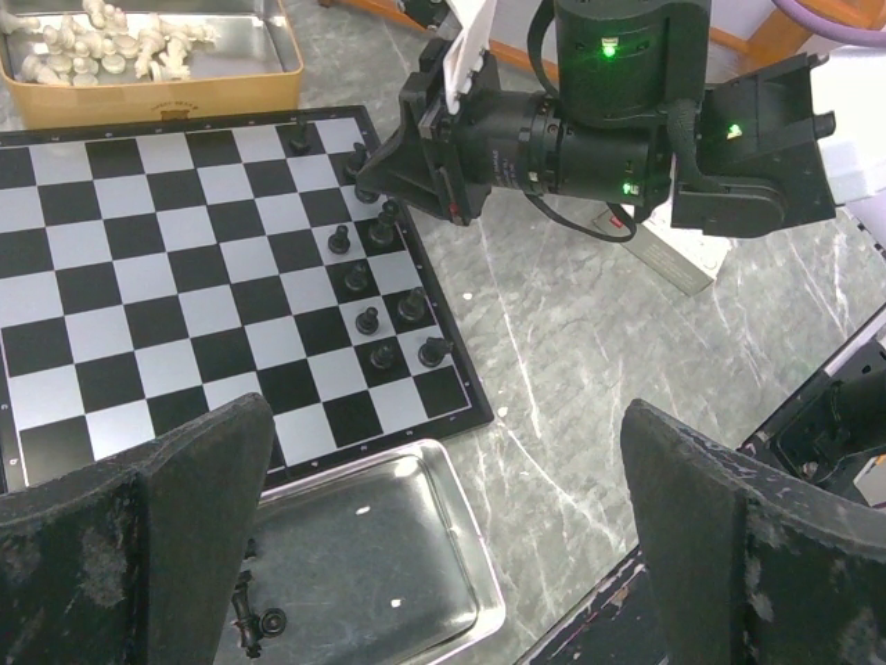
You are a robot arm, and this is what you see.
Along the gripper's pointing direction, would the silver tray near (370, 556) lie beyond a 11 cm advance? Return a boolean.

False

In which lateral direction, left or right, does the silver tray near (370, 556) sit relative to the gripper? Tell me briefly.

Should be left.

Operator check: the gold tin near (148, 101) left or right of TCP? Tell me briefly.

Left for the gold tin near (148, 101).

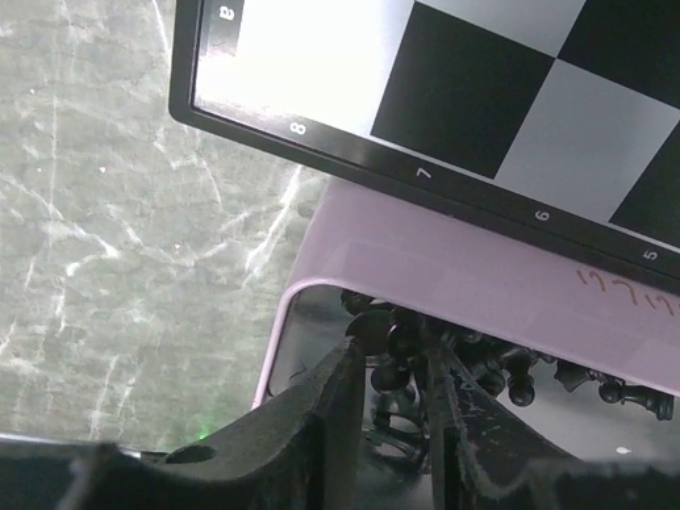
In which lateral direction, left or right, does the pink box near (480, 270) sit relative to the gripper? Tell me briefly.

Should be right.

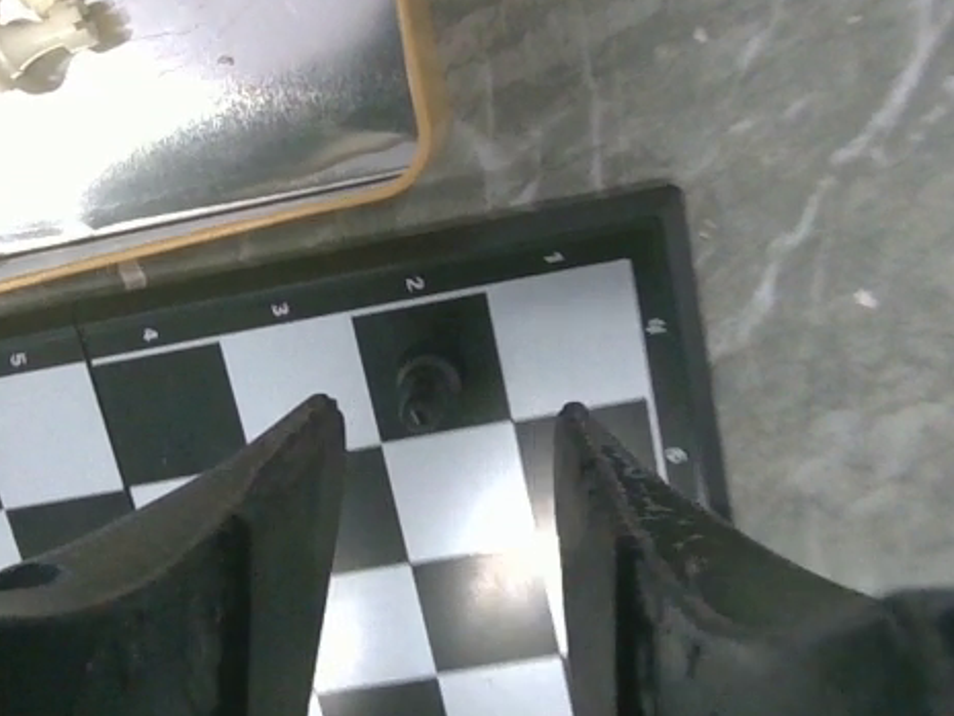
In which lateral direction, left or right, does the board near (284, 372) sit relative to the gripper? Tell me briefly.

Should be left.

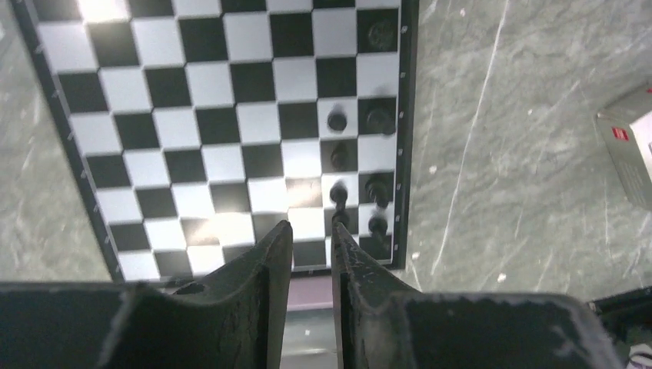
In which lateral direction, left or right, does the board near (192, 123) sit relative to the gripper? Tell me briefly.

Should be left.

